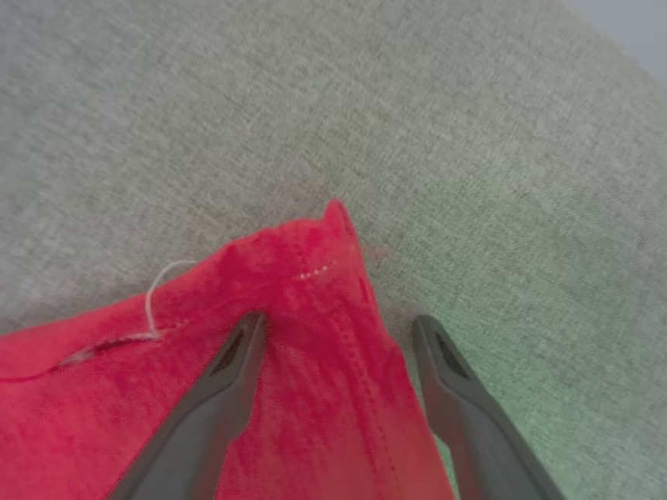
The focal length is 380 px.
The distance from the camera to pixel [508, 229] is 0.123 m.
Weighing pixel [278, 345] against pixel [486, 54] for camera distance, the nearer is pixel [278, 345].
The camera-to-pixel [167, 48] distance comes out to 0.119 m.
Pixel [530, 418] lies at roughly 0.116 m from the camera.
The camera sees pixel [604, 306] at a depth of 0.123 m.
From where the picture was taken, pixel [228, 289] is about 0.107 m away.
